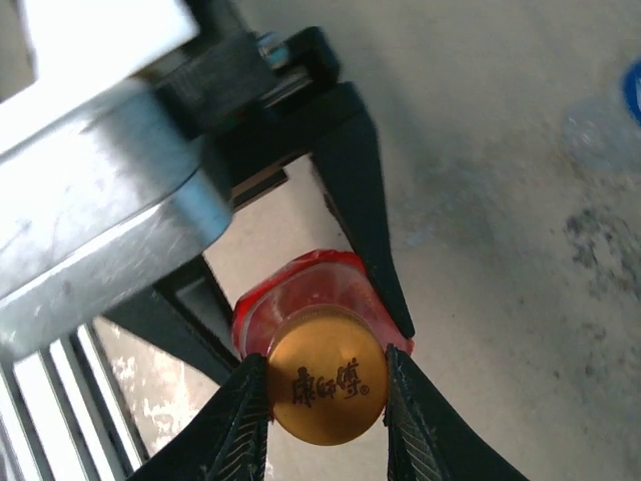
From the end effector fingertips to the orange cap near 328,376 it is 0.2 inches.
